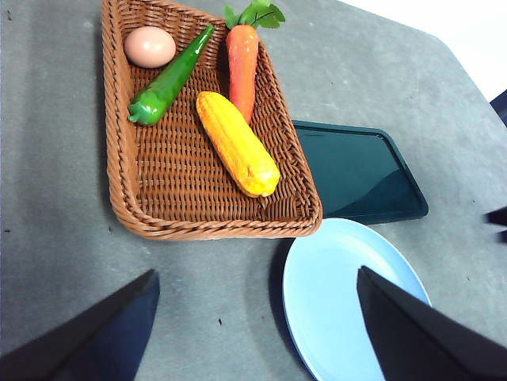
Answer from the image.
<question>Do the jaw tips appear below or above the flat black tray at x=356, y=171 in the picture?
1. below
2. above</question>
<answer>1</answer>
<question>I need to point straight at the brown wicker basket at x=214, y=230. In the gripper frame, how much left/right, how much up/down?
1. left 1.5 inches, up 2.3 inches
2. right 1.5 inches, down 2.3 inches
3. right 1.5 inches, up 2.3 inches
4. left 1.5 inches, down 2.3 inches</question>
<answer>4</answer>
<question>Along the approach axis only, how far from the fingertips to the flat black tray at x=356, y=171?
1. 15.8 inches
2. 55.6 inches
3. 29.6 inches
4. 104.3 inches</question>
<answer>1</answer>
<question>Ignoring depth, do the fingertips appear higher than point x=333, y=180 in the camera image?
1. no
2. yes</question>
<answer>1</answer>
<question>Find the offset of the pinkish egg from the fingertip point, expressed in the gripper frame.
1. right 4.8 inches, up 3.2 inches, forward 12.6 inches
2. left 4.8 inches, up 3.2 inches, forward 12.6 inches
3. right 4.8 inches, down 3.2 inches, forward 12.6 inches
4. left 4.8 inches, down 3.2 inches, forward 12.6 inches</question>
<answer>2</answer>
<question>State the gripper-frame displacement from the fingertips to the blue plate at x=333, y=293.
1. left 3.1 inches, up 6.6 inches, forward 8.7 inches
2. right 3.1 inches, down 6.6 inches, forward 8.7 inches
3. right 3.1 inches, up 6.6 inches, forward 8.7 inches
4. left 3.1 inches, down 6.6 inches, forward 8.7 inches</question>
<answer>2</answer>
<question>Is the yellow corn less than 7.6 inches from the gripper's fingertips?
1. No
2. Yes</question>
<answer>1</answer>
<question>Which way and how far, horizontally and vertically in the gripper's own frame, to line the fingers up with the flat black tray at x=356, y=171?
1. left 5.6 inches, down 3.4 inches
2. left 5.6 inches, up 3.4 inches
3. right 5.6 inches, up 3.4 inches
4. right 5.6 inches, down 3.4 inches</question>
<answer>4</answer>
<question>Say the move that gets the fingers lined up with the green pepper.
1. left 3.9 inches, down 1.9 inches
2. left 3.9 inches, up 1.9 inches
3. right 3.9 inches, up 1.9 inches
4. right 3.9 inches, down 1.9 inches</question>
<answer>2</answer>
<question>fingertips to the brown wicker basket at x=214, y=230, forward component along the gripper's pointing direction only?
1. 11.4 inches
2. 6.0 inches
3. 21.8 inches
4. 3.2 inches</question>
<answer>2</answer>
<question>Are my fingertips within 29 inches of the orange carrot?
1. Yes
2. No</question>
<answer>1</answer>
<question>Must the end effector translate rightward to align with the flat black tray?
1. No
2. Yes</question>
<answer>2</answer>
